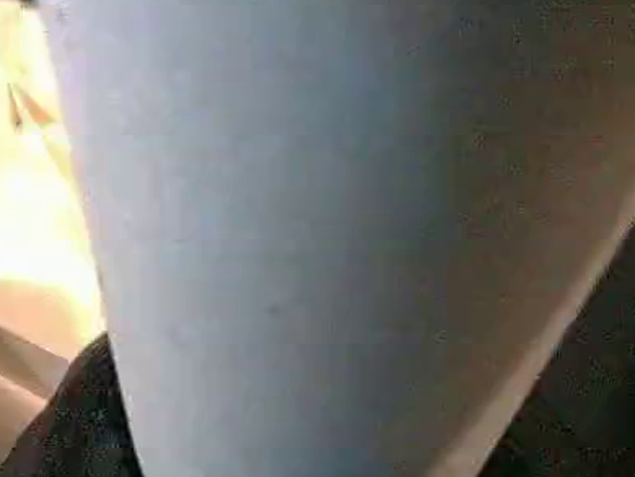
Depth ordering question: point column 51, row 466 in front of point column 565, row 388 relative to the camera?
Answer:
yes
Which is closer: point column 419, row 262, point column 556, row 476?
Answer:
point column 419, row 262
quick q: point column 347, row 116 under 8 centimetres from the cam?
Answer:
yes
